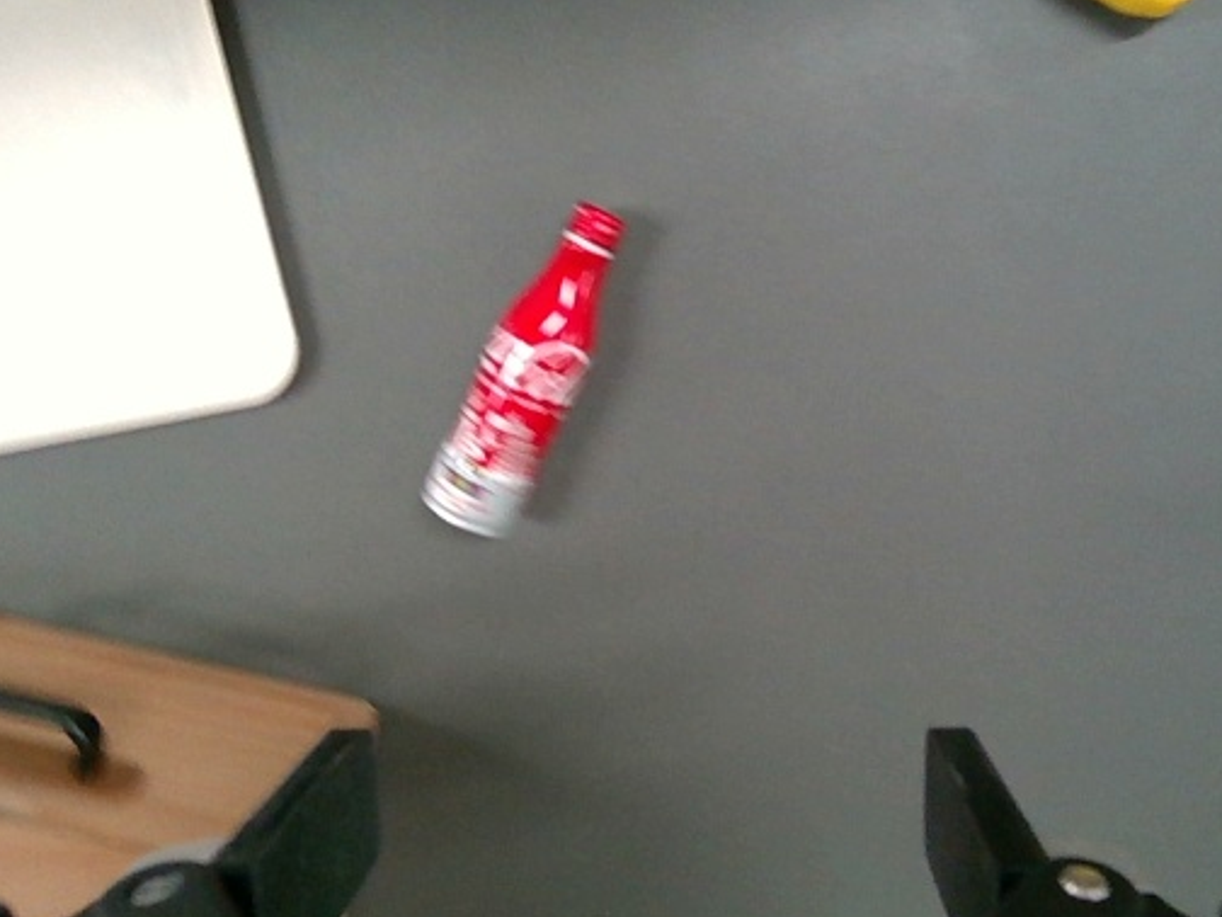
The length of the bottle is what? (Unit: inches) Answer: 7.3 in
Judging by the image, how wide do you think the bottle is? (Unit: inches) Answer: 2.0 in
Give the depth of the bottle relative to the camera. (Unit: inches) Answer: 19.2 in
